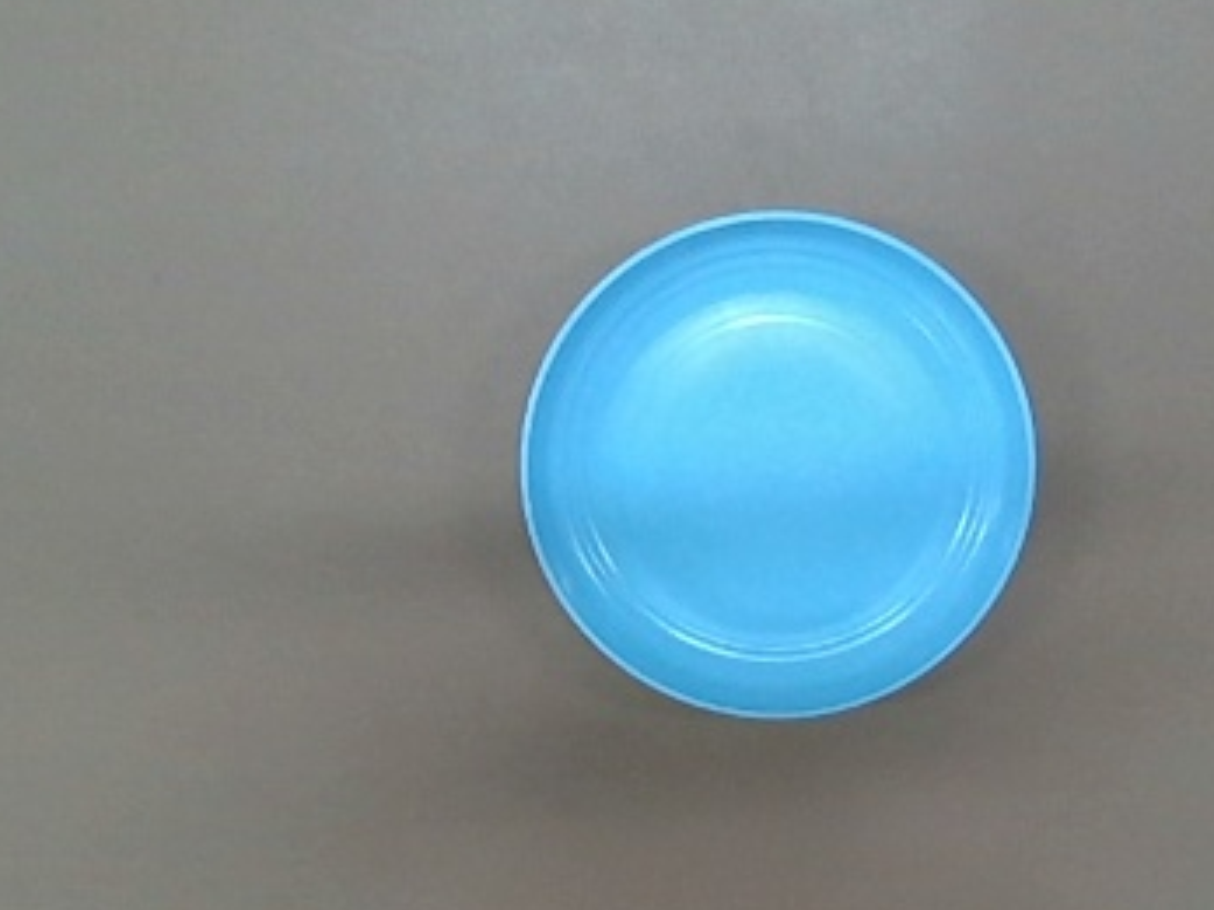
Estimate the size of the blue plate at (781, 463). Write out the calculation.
Physical size ≈ 19.7 cm
Edge pixels: (597, 646), (958, 285)
Apparent size = sqrt((958 - 597)^2 + (646 - 285)^2) = 511 px
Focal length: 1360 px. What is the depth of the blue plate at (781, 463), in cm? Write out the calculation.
Distance = focal length * physical size / apparent size = 1360 * 19.7 / 511 = 52.4 cm
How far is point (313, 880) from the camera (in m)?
0.59
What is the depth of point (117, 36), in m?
0.50
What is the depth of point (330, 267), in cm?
52.3
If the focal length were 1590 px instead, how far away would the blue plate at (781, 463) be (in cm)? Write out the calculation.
Distance = focal length * physical size / apparent size = 1590 * 19.7 / 511 = 61.3 cm
